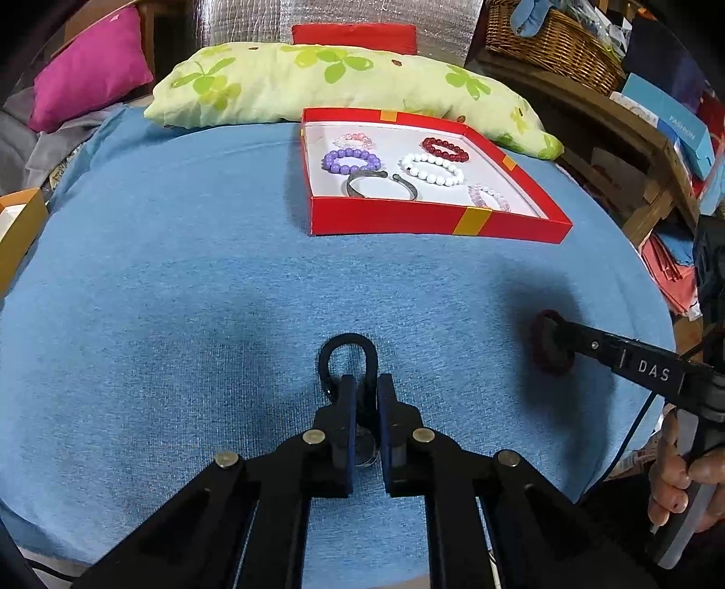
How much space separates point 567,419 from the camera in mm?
138

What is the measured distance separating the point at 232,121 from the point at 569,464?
0.555 meters

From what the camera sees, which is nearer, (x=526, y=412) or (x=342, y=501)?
(x=342, y=501)

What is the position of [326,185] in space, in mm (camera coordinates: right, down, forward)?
(-32, -110, 226)

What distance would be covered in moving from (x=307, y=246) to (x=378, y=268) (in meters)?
0.051

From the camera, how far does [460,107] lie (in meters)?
0.351

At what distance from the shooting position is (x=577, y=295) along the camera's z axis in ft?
0.658

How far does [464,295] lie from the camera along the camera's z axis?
0.179 meters

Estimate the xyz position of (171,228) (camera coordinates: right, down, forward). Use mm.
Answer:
(-159, -69, 184)

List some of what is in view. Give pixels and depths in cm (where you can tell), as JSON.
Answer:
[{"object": "blue cloth-covered tabletop", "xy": [181, 295], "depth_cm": 15.1}, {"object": "black cord bracelet", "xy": [348, 358]}, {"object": "round metal charm", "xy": [366, 446], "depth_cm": 11.9}]

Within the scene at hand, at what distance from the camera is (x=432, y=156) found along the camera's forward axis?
0.906 ft

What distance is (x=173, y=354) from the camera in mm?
130

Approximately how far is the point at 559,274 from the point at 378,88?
0.363m

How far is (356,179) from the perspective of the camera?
236 mm

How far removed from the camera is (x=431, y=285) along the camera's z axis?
0.179m

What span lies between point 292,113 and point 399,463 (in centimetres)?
43.6

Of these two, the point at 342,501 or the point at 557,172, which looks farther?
the point at 557,172

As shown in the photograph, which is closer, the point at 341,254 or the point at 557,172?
the point at 341,254
